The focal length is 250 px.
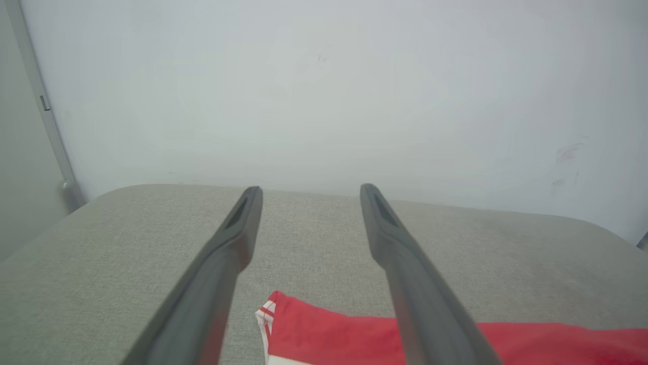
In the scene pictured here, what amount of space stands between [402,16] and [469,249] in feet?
1.62

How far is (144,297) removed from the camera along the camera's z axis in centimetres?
26.1

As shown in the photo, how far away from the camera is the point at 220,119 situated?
2.037 ft

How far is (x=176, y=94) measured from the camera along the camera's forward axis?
23.29 inches

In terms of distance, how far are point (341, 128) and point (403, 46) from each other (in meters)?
0.23

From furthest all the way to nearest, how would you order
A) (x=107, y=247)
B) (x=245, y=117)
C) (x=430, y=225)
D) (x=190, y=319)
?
(x=245, y=117) → (x=430, y=225) → (x=107, y=247) → (x=190, y=319)

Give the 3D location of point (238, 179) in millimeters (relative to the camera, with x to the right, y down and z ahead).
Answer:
(-235, 13, 691)

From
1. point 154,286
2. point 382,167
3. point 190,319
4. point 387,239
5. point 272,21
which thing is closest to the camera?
point 190,319

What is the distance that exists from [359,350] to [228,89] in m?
0.58

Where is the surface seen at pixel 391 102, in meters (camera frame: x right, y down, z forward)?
(0.171, -0.179, 0.615)

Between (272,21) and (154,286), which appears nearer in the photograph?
(154,286)

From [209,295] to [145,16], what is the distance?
69.0cm

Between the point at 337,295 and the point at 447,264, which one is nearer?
the point at 337,295

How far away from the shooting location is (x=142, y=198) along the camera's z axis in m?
0.44

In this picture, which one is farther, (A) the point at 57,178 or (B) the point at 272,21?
(A) the point at 57,178

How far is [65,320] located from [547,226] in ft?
2.58

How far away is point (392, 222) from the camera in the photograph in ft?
0.27

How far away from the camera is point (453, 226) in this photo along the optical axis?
45.6 cm

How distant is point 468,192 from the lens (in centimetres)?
73.7

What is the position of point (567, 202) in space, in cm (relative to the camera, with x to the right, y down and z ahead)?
(79.0, 9.1, 76.8)

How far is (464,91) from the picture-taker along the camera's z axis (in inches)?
24.08

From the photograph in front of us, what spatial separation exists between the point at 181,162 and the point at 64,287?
445 mm

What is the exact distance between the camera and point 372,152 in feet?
2.20
